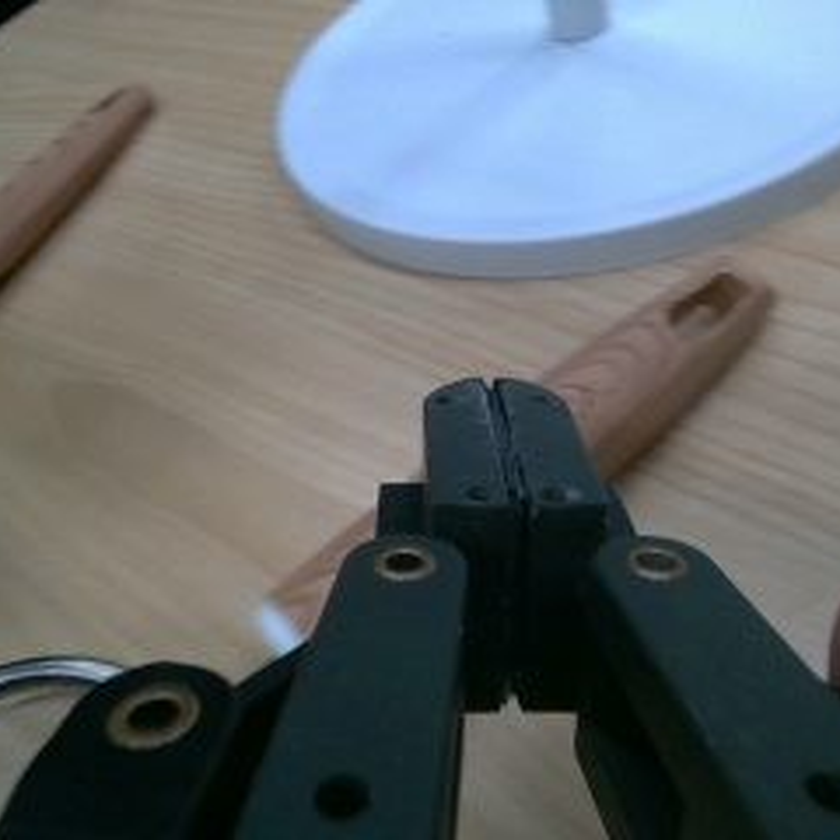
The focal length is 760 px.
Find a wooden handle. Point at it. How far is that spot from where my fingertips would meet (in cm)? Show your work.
Where the fingertips would meet: pixel (502, 463), depth ≈ 11.2 cm
Wooden handle: pixel (5, 232), depth ≈ 26.2 cm
Ahead = object depth − fingertip depth = 26.2 − 11.2 = 15.0 cm
Right of the fingertips ≈ -16.0 cm
Down from the fingertips ≈ -7.1 cm
Straight-line distance = √(ahead² + right² + down²) = √(15.0² + (-16.0)² + (-7.1)²) = 23.1 cm
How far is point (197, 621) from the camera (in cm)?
16.1
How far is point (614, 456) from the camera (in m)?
0.14
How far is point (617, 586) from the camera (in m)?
0.07
